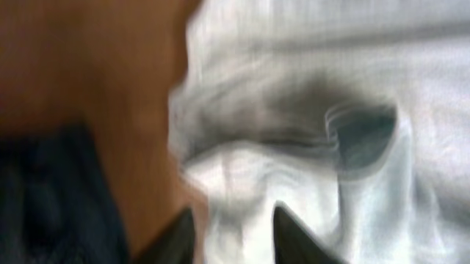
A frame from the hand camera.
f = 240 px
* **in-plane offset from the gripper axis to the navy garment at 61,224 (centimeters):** 10.6 to the left, 4.2 down
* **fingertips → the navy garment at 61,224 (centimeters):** 11.9
